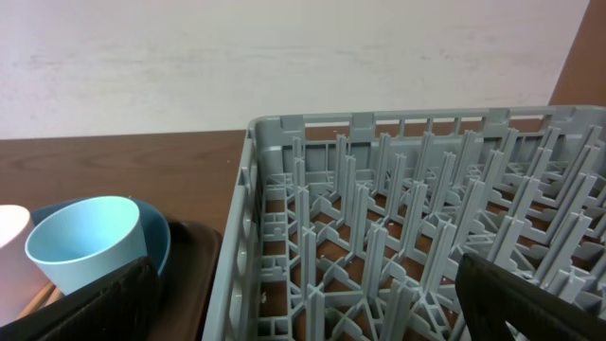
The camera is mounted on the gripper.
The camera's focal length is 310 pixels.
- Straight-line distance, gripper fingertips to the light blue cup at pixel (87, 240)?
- Looks like 0.257 metres.
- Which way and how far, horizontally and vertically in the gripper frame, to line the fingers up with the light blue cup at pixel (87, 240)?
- Go 0.189 metres left and 0.098 metres down.
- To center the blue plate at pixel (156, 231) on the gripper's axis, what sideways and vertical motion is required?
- It's 0.142 metres left and 0.110 metres down.
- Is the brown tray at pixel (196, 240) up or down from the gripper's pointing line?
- It's down in the gripper's frame.
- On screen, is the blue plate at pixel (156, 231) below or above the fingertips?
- In the picture, the blue plate at pixel (156, 231) is above the fingertips.
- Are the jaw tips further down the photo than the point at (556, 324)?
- No.
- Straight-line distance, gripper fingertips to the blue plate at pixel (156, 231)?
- Looks like 0.251 metres.
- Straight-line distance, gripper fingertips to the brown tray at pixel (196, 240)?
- Looks like 0.279 metres.
